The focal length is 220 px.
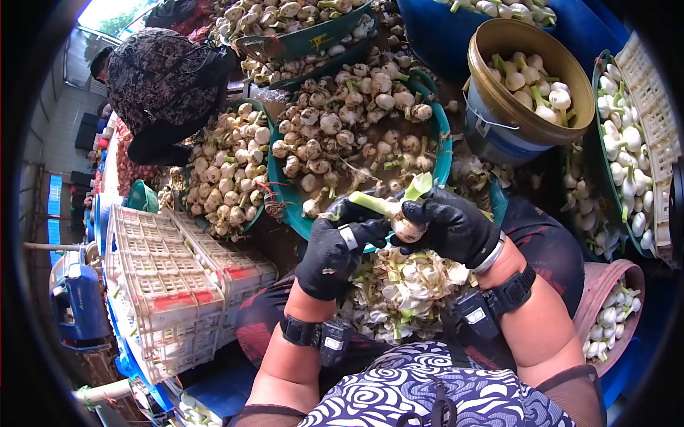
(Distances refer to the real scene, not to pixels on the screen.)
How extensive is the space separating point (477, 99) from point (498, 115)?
3.50 inches

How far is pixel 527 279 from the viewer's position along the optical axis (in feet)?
0.593

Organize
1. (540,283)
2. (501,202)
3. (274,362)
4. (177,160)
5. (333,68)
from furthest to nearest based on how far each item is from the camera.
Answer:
(177,160), (333,68), (501,202), (274,362), (540,283)

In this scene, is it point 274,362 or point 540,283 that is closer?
point 540,283

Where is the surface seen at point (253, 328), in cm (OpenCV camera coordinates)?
(-16.9, 19.5, 30.4)

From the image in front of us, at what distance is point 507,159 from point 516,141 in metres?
0.136

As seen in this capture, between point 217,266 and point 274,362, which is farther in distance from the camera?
point 217,266

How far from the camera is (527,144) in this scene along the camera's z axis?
37.7 cm

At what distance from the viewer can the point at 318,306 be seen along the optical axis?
0.855ft

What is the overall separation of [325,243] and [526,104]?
58.7cm

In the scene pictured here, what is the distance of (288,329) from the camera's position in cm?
25.2

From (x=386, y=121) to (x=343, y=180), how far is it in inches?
8.89

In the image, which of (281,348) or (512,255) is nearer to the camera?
(512,255)

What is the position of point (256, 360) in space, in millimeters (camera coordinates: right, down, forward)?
(-174, 265, 298)

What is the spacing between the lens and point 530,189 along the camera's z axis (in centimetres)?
58.5

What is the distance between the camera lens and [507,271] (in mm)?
193

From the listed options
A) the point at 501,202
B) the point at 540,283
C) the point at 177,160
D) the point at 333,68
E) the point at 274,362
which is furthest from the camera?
the point at 177,160

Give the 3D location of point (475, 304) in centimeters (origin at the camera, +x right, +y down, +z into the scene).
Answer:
(13.8, 10.5, 20.5)

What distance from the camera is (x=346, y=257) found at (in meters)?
0.248

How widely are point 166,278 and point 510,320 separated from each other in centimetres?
71.8

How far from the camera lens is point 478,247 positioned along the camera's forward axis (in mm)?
209

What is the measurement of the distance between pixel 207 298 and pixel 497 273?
0.637 m

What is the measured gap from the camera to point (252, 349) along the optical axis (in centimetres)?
29.4
